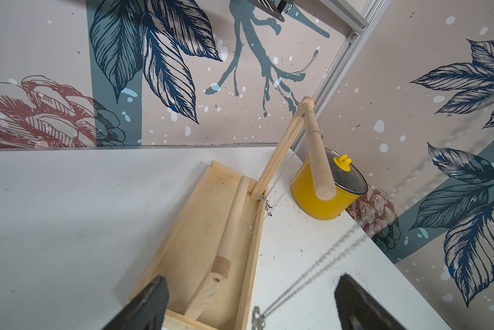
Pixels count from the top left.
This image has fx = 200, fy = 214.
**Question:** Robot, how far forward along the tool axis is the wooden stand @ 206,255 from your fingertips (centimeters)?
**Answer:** 18.1

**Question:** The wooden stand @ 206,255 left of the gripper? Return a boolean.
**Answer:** true

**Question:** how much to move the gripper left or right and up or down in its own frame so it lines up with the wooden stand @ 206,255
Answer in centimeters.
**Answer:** left: 7.6, down: 18.6

